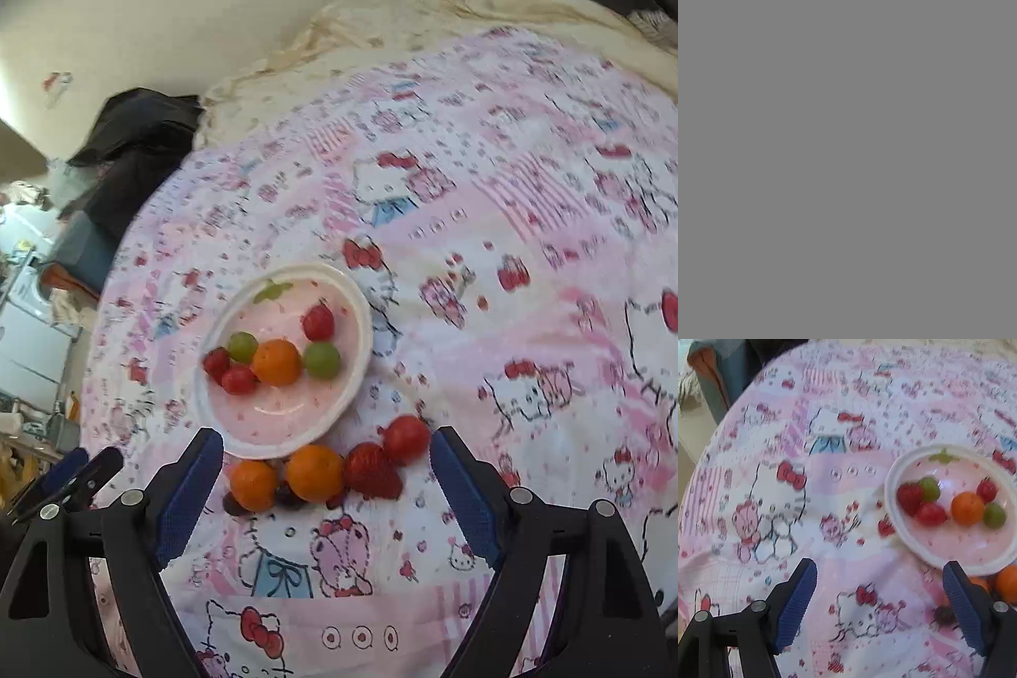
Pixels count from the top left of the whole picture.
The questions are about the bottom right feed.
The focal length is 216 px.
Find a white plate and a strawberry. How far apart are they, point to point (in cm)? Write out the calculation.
White plate: at (1016, 549), depth ≈ 21.9 cm
Strawberry: at (909, 496), depth ≈ 24.6 cm
Offset in the image plane ≈ 14.5 cm
Depth offset = 24.6 - 21.9 = 2.7 cm
Distance = sqrt(offset in the image plane^2 + depth offset^2) = sqrt(14.5^2 + 2.7^2) = 14.7 cm
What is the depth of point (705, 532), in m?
0.207
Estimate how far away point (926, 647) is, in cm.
17.3
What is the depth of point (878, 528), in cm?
24.4
